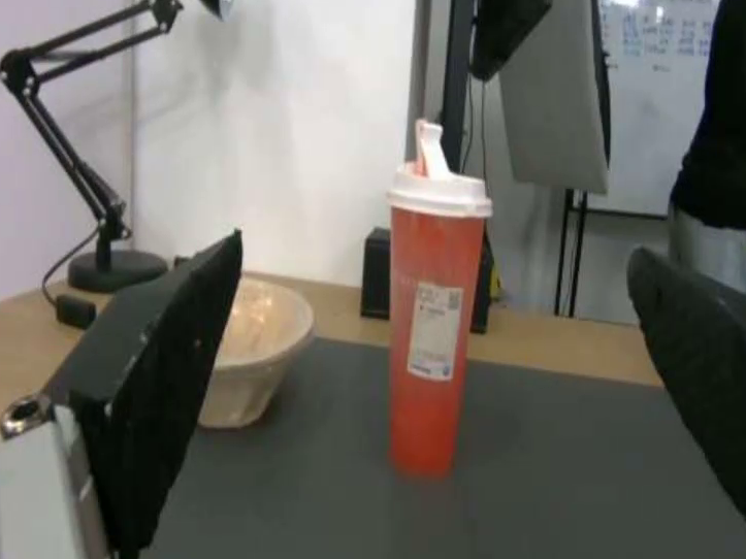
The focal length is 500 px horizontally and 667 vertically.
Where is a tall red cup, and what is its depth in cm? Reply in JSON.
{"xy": [442, 207], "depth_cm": 37.6}
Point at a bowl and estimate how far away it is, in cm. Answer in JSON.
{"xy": [269, 326], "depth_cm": 56.3}
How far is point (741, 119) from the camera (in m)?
1.242
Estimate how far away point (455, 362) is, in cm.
40.9
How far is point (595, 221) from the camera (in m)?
2.917
